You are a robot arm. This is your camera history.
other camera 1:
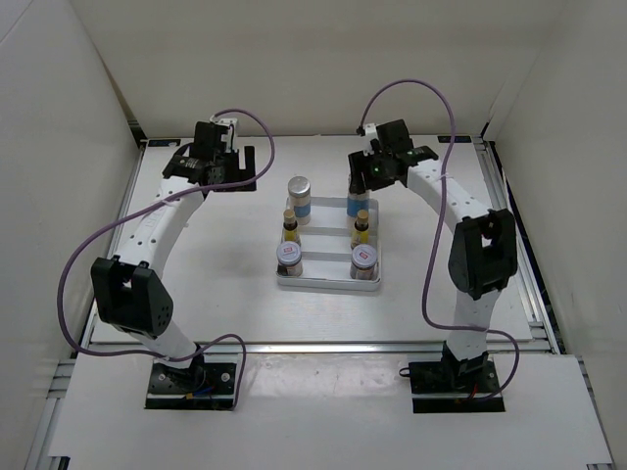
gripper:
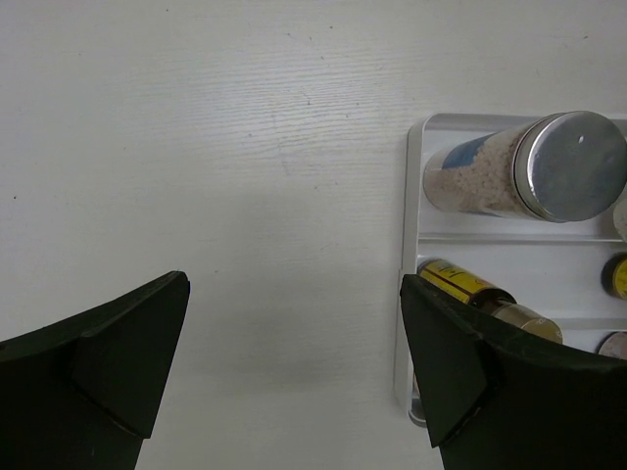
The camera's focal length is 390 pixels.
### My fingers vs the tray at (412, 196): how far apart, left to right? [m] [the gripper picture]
0.096 metres to the right

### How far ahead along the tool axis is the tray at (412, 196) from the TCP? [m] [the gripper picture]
0.159 metres

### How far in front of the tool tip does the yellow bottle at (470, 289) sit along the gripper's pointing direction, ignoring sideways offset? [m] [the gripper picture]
0.059 metres

